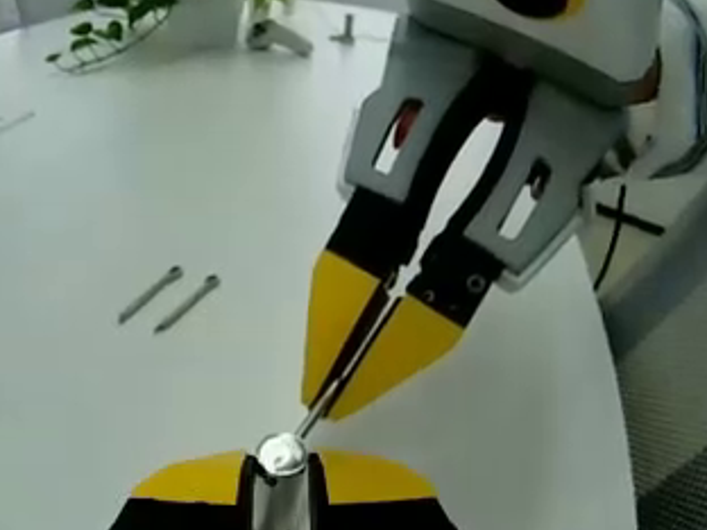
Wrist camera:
Is pixel (674, 291) more in the foreground than the short metal pin at pixel (279, 497)? (Y/N)
N
In this picture, how far from the camera is pixel (402, 422)? Tell me briefly.
The depth of pixel (402, 422) is 20.9 cm.
Along the viewing direction, how far away is pixel (148, 358)? Tell me briefly.
Pixel (148, 358) appears at a camera distance of 20.9 cm.
Who's closer to the camera, pixel (227, 483) or pixel (121, 270)? Use a full sentence.
When pixel (227, 483) and pixel (121, 270) are compared by distance to the camera, the closer is pixel (227, 483).
how far between pixel (26, 492) and the short metal pin at pixel (279, 497)
Use a full sentence.
A straight line from pixel (26, 492) to the short metal pin at pixel (279, 497) would be 10.7 cm long.
